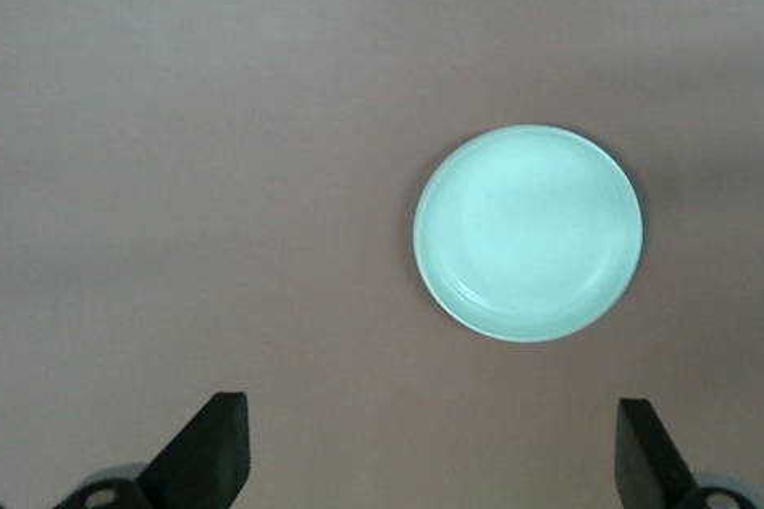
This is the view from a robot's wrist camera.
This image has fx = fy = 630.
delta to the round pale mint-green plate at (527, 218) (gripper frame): Right 58 mm, up 3 mm, forward 406 mm.
